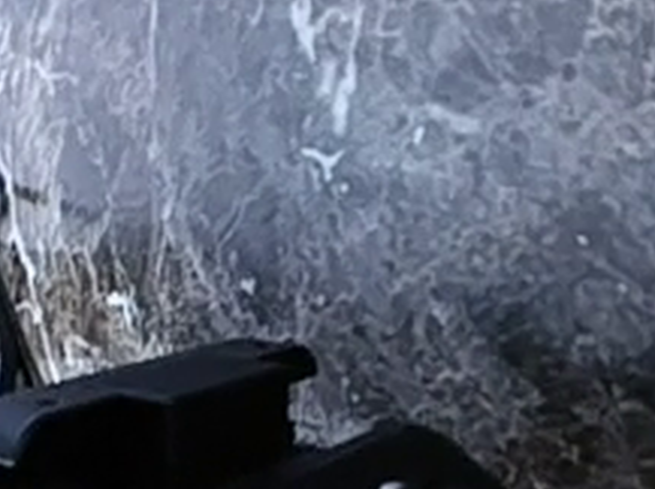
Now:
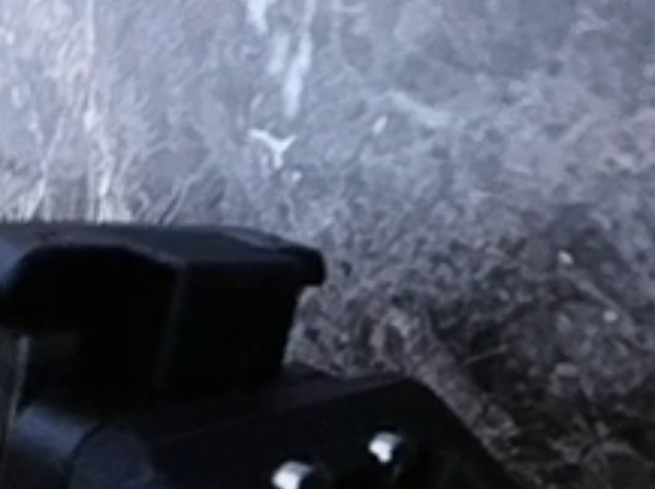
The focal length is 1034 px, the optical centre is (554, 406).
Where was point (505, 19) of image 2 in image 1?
[525, 33]
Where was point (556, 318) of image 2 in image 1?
[575, 294]
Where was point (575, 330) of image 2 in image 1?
[591, 303]
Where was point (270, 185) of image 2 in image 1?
[320, 198]
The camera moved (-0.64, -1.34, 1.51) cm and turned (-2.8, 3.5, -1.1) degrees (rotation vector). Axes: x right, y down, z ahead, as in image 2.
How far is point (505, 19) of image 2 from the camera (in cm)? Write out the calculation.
In image 1: (525, 33)
Lens distortion: too large to triangulate
Estimated depth: about 15.1 cm
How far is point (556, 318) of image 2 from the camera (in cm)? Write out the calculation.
In image 1: (575, 294)
Lens distortion: small
With the camera's turn undone = (575, 294) rotated by (2.8, -3.5, 1.1) degrees = (514, 242)
Parallax in y = 242 - 318 = -76 px
Pixels from centre = 242 - 406 = -164 px
Depth = (focal length * move down - pixels from centre * move ahead) / parallax = (1034 * (-1.34) - (-164) * 1.51) / (-76) = (-1385.56 - (-247.64)) / (-76) = -1137.92 / (-76) = 15.0 cm
